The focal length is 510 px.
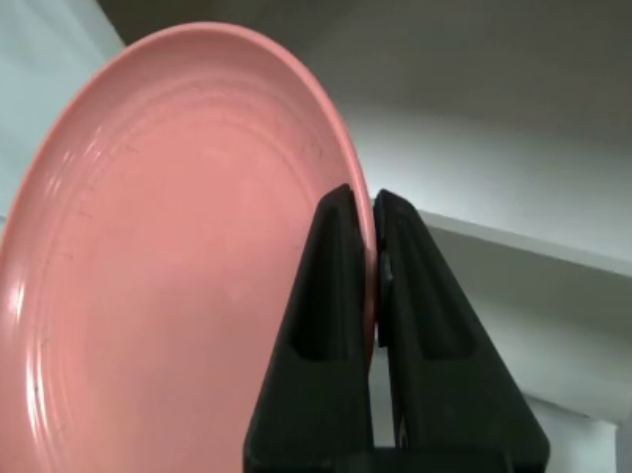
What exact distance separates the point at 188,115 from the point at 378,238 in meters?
0.09

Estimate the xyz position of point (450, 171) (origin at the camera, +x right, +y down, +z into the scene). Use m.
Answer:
(0.085, -0.041, 0.322)

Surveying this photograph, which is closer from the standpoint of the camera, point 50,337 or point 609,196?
point 50,337

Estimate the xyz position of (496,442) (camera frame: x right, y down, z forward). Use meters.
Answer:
(0.024, 0.027, 0.068)

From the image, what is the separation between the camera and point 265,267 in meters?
0.15

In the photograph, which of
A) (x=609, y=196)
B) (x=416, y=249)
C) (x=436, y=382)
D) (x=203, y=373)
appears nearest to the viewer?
(x=436, y=382)

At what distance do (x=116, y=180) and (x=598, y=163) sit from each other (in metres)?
0.27

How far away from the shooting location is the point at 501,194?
30.5 cm

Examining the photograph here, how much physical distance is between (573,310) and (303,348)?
501 millimetres

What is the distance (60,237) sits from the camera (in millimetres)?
191

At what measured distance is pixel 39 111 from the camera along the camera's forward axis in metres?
0.40

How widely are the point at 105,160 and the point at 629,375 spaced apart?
494 mm

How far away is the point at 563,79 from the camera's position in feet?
1.10

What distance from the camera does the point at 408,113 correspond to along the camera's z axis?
35.5 centimetres

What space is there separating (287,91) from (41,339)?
13.1cm

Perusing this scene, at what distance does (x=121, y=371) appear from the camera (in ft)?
0.58

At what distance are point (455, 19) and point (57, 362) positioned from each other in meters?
0.36

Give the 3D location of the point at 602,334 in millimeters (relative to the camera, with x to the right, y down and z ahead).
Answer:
(280, 96, 494)

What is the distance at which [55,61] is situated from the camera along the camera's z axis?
312mm

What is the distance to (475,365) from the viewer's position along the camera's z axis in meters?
0.08

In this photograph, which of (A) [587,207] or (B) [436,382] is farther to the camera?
(A) [587,207]

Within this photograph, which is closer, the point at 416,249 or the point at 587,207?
the point at 416,249

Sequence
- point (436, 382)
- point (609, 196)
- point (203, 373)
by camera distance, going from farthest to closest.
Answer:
point (609, 196) > point (203, 373) > point (436, 382)
